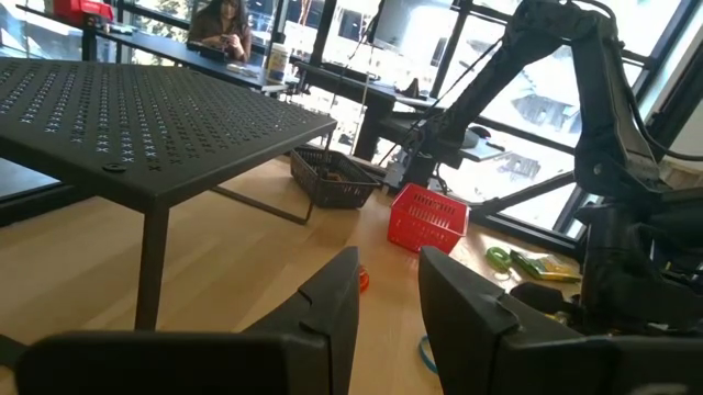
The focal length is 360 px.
Guess how far pixel <327, 72> is from the lens. Measure in cm.
132.3 cm.
How much distance separates the camera from pixel <571, 259>, in cm?
70.8 cm.
does pixel <114, 286> sit further than 70 cm away from the lens
Return a boolean.
False
